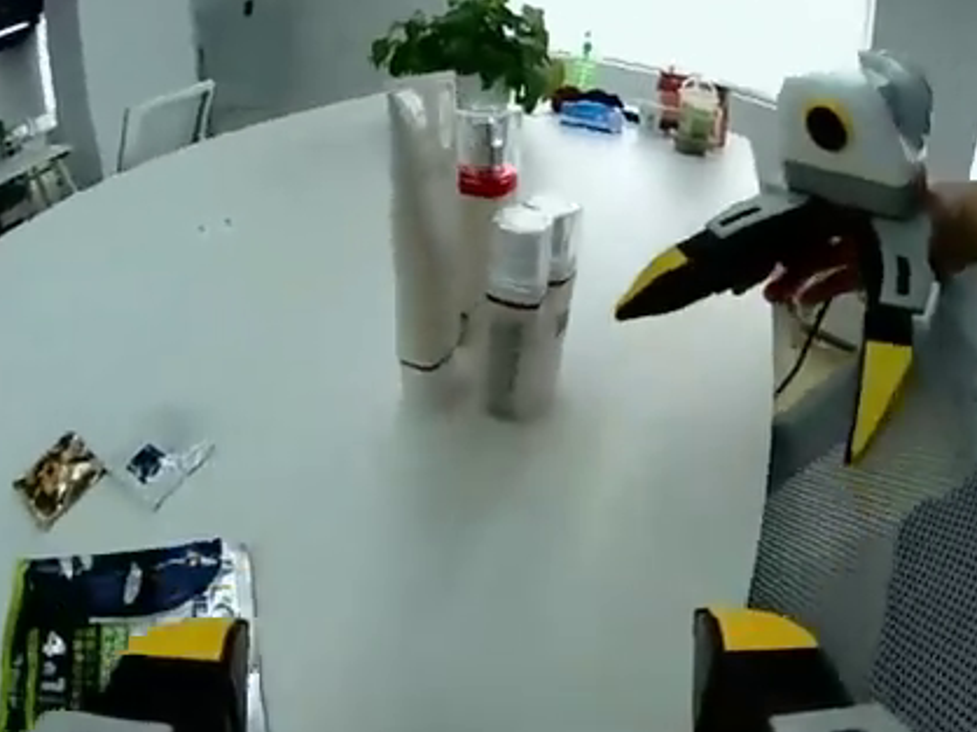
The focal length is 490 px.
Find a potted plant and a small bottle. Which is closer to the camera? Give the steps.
Potted plant: at (496, 43), depth ≈ 76.0 cm
Small bottle: at (522, 230), depth ≈ 22.0 cm
Compare the depths: 22.0 < 76.0
Closer to the camera: small bottle
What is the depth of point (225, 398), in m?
0.30
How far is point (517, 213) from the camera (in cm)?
22.9
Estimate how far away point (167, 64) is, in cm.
201.2
